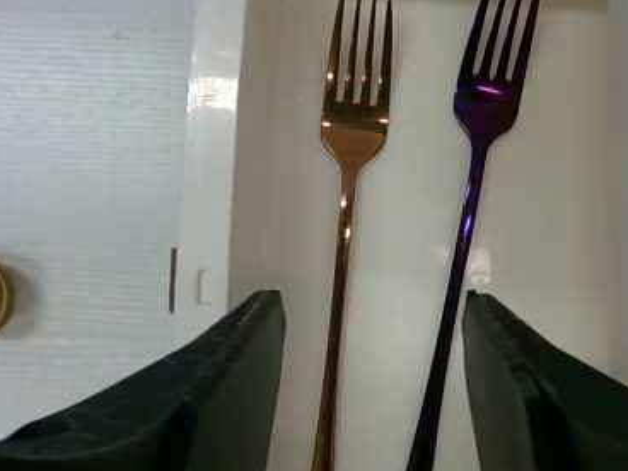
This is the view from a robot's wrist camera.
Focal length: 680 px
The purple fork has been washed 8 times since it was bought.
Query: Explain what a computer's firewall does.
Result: A firewall monitors network traffic and blocks connections that its rules do not allow.
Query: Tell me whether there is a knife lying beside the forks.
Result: No, there is no knife beside the forks.
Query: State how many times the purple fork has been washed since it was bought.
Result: The purple fork has been washed 8 times.
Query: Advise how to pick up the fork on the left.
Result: Grip it by the handle.
Query: Teleop check — nudging the hand 1.3 inches forward, would it still be short of the gold fork @ (347, 232)?
Result: yep
Query: how far sideways is the point @ (581, 147) from the tool tip
I need it in inches.
Result: 2.9 right
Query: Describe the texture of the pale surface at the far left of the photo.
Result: It has fine, faint horizontal lines running across it.
